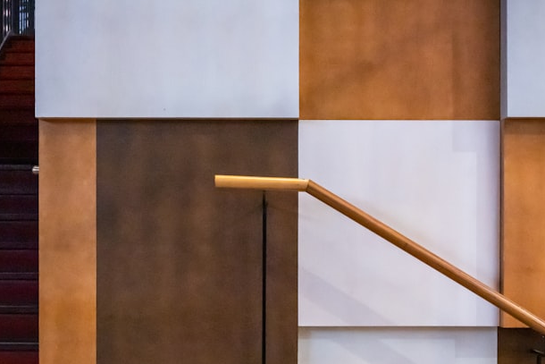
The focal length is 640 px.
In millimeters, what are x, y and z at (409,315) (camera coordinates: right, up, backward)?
(516, -505, -2462)

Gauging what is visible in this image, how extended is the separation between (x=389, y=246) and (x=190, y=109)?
90cm

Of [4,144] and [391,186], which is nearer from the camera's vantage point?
[391,186]

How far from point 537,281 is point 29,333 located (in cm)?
220

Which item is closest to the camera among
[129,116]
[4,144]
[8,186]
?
[129,116]

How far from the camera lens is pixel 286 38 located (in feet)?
7.96

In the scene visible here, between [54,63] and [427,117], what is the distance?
1408 millimetres

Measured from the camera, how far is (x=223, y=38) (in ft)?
7.88

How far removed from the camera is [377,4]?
2.54 m

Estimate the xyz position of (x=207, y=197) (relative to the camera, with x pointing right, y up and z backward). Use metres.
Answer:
(-0.24, -0.06, -2.41)

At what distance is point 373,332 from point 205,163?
92cm

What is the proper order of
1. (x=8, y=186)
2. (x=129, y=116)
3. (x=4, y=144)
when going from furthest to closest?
(x=4, y=144) → (x=8, y=186) → (x=129, y=116)

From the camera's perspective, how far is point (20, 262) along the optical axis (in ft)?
10.9

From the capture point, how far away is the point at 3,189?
384cm

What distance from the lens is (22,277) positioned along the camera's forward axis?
124 inches

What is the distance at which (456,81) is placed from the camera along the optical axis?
8.34ft

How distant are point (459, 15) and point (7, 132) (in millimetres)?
3512

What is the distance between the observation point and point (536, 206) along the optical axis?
2497 mm

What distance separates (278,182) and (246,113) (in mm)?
428

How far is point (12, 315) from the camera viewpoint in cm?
293

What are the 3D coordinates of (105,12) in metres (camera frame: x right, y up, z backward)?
(-0.61, 0.62, -2.37)

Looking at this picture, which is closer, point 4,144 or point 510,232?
point 510,232
